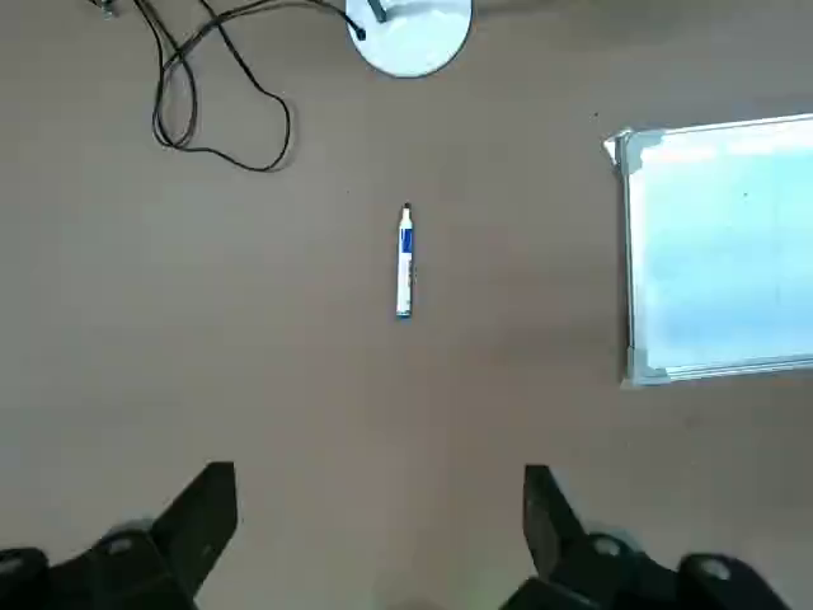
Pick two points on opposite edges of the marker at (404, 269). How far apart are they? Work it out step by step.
Physical size ≈ 13.6 cm
Edges: (403, 318), (407, 204)
Size in the image = √((407 - 403)² + (318 - 204)²) = 114 px
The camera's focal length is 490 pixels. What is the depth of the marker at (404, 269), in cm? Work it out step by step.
Distance = focal length · physical size / size in the image = 490 · 13.6 / 114 = 58.5 cm
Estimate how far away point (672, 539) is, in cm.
63.9
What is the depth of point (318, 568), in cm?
66.1
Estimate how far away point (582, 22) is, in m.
0.544
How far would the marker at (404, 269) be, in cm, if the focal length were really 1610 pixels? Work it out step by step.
Distance = focal length · physical size / size in the image = 1610 · 13.6 / 114 = 192.1 cm
